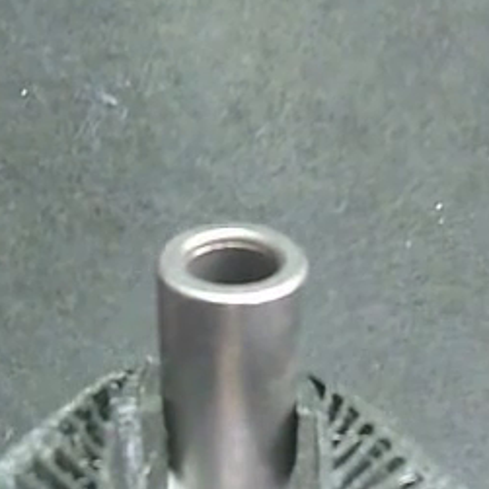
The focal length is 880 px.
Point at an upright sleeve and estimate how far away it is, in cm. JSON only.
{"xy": [230, 361], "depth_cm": 11.4}
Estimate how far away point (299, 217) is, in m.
0.23
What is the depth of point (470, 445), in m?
0.24
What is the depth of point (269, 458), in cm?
12.4
